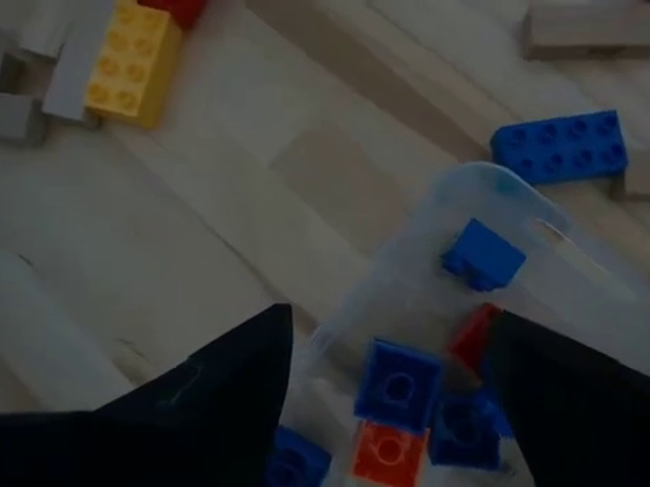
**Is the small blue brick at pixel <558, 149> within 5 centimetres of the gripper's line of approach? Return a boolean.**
False

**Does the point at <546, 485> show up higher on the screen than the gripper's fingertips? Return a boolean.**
False

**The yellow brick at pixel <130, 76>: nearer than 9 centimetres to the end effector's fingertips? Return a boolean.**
False

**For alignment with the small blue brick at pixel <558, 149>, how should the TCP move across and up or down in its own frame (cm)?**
9.8 centimetres right and 2.2 centimetres up

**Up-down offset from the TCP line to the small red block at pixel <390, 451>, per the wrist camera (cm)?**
11.2 centimetres down

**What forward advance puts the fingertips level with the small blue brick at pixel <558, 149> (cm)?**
Roughly 13.9 centimetres

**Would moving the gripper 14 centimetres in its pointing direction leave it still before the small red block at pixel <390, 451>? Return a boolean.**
False

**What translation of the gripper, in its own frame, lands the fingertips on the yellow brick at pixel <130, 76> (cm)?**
13.2 centimetres left, 5.9 centimetres up and 15.9 centimetres forward

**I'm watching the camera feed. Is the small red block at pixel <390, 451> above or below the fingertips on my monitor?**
Below

